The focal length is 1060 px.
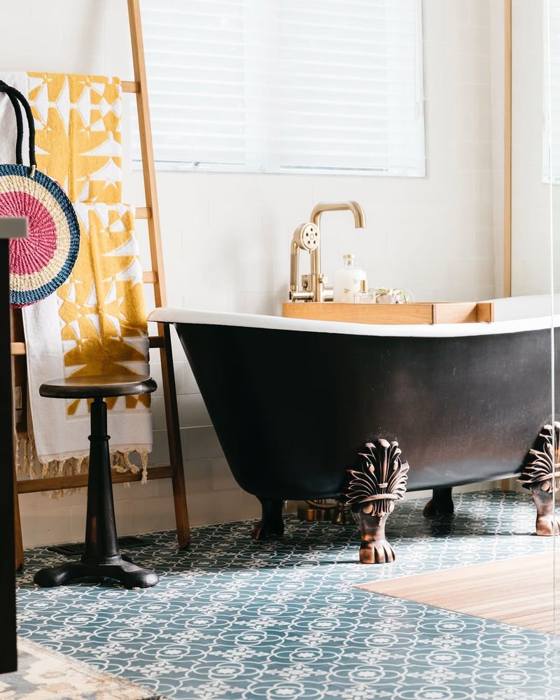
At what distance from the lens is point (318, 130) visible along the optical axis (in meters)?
4.25

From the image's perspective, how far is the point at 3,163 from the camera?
336cm

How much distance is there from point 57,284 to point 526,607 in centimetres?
174

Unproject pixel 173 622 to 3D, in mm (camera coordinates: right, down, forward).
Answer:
(-260, 668, 2604)

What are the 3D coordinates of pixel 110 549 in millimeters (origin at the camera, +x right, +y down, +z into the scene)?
(-487, 573, 3059)

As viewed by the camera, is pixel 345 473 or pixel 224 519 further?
pixel 224 519

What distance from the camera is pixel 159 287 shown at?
3.64 m

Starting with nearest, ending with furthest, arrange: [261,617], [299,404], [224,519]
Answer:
[261,617] < [299,404] < [224,519]

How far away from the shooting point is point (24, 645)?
2.40m

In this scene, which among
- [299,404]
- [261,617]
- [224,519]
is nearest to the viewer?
[261,617]

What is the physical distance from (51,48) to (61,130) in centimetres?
35

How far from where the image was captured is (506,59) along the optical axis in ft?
15.1

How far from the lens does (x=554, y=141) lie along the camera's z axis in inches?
78.9

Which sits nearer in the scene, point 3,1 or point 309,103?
point 3,1

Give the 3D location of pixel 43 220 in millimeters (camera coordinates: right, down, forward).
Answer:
(-756, -414, 3391)

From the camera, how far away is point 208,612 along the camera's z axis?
2693mm

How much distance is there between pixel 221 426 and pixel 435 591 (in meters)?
0.86

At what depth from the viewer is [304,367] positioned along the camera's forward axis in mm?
3104

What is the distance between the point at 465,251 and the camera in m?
4.62

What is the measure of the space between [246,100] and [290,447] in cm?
155

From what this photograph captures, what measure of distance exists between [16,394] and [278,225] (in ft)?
4.17

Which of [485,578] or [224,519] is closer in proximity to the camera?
[485,578]

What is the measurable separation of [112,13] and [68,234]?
863 mm
